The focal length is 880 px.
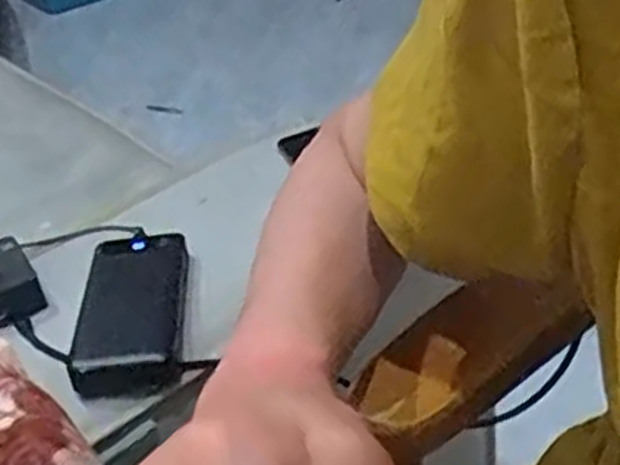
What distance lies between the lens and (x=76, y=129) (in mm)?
1414

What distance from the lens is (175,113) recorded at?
2297mm

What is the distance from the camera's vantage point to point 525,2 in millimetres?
258

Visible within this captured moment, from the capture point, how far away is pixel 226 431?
0.713ft

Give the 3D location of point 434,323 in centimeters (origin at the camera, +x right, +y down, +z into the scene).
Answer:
(6.5, 4.7, 45.8)

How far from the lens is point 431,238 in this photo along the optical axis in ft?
1.173

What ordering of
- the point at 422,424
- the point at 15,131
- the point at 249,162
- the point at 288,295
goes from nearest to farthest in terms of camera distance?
the point at 288,295, the point at 422,424, the point at 249,162, the point at 15,131

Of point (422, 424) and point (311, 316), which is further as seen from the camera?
point (422, 424)

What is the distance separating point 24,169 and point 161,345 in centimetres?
73.7

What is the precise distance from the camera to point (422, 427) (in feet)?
1.350

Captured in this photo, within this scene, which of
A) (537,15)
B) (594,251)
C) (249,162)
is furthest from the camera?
(249,162)

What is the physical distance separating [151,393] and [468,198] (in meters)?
0.345

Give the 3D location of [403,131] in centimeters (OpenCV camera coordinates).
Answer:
(3.8, -4.1, 35.1)

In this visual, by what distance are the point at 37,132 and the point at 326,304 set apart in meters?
1.178

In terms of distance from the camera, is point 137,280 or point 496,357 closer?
point 496,357

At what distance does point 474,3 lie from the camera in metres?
0.281

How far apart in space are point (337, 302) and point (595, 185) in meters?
0.114

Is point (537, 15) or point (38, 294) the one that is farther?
point (38, 294)

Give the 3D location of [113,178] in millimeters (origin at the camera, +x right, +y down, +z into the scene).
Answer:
(-279, -77, 1251)

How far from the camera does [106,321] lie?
627 millimetres

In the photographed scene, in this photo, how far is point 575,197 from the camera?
294 millimetres

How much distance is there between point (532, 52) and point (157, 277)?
0.454 metres

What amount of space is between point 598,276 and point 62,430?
0.311 m
